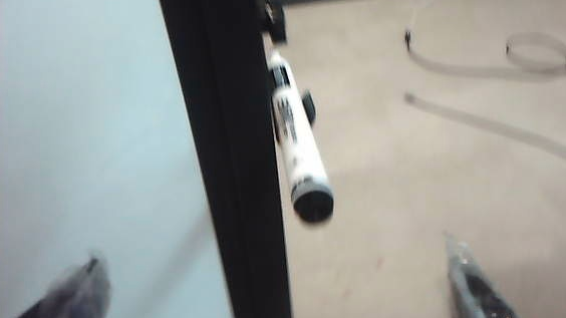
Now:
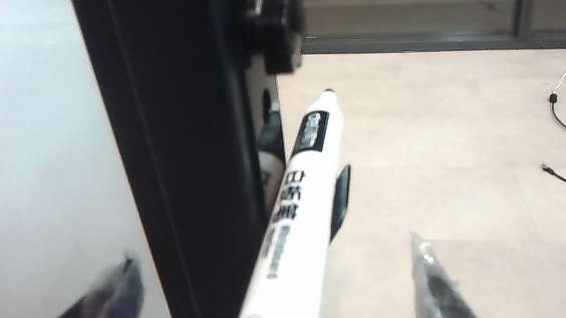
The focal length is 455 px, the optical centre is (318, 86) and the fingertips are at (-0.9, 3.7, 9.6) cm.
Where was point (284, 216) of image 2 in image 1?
[288, 121]
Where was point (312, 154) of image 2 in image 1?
[286, 89]
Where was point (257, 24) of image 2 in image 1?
[271, 19]
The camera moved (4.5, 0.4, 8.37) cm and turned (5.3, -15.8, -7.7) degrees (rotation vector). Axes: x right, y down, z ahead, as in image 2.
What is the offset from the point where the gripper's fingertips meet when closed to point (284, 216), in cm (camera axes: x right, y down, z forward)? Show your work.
Same point in image 1: (288, 121)
Lens distortion: small
Without the rotation = (288, 121) rotated by (-5.3, 15.8, 7.7) degrees = (407, 169)
Disparity in x = 407 - 284 = 123 px
Pixels from centre = 407 - 318 = 89 px
Depth = (focal length * move right - pixels from centre * move ahead) / disparity = (455 * 4.5 - 89 * 8.37) / 123 = (2047.5 - 744.93) / 123 = 1302.57 / 123 = 10.6 cm
Right of the camera = (x - centre x) * depth / focal length = (284 - 318) * 10.6 / 455 = -0.8 cm
Down from the camera = (y - centre y) * depth / focal length = (216 - 86) * 10.6 / 455 = 3.0 cm
Offset = (right, down, depth) - fingertips = (-0.8, 3.0, 10.6) - (-0.9, 3.7, 9.6) = (0.1, -0.7, 1.0) cm
Is that point where the fingertips would close? maybe
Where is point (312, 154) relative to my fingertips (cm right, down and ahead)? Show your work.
Same point in image 1: (286, 89)
Lens distortion: small
Without the rotation = (286, 89) rotated by (-5.3, 15.8, 7.7) degrees = (410, 136)
Disparity in x = 410 - 312 = 98 px
Pixels from centre = 410 - 318 = 92 px
Depth = (focal length * move right - pixels from centre * move ahead) / disparity = (455 * 4.5 - 92 * 8.37) / 98 = (2047.5 - 770.04) / 98 = 1277.46 / 98 = 13.0 cm
Right of the camera = (x - centre x) * depth / focal length = (312 - 318) * 13.0 / 455 = -0.2 cm
Down from the camera = (y - centre y) * depth / focal length = (154 - 86) * 13.0 / 455 = 1.9 cm
Offset = (right, down, depth) - fingertips = (-0.2, 1.9, 13.0) - (-0.9, 3.7, 9.6) = (0.7, -1.8, 3.4) cm
Is that point where the fingertips would close? no
